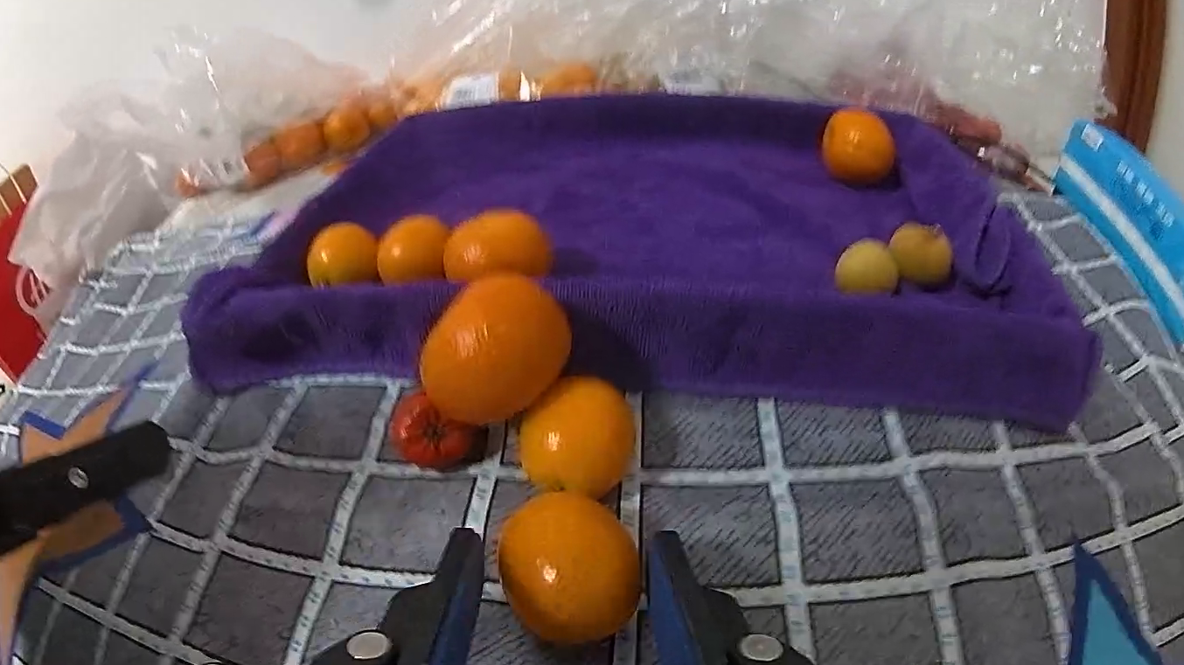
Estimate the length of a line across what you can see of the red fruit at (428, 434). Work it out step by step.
Physical size ~ 2.6 cm
Edges: (394, 413), (468, 460)
Size in pixels = sqrt((468 - 394)**2 + (460 - 413)**2) = 88 px
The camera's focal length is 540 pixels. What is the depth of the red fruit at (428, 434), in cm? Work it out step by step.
Depth = focal length * physical size / size in pixels = 540 * 2.6 / 88 = 16.0 cm
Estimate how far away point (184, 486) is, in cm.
16.1
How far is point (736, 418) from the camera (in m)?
0.160
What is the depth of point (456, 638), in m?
0.088
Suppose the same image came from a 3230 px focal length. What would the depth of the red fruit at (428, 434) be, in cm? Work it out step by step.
Depth = focal length * physical size / size in pixels = 3230 * 2.6 / 88 = 95.4 cm
